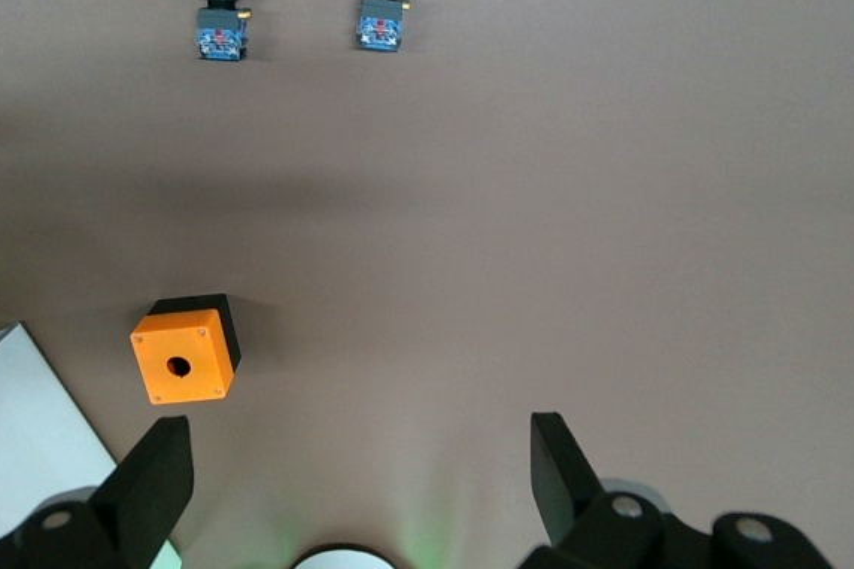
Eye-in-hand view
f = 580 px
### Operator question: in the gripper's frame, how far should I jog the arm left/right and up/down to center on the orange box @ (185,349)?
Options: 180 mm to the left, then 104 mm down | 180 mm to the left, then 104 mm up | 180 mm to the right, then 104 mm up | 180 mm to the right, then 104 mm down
180 mm to the left, then 104 mm down

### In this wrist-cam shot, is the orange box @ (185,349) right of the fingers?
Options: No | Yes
No

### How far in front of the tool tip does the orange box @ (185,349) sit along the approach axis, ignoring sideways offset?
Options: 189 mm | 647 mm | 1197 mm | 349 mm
349 mm

